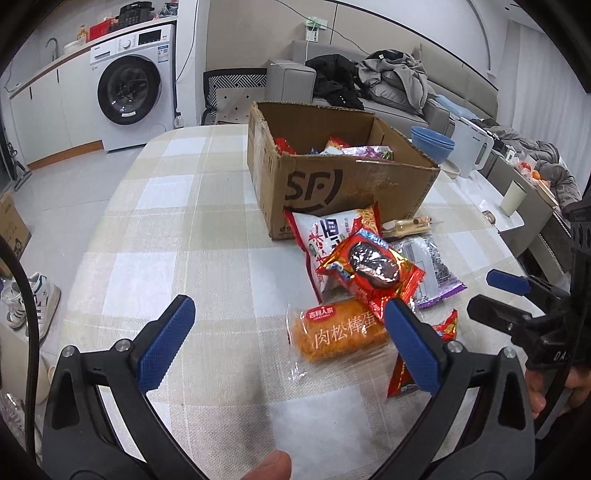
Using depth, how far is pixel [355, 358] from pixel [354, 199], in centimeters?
18

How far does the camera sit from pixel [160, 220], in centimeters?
30

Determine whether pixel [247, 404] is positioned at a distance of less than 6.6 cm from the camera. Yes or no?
No.

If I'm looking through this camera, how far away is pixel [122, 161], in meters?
1.59

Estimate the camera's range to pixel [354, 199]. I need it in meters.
0.27

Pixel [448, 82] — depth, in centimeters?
234

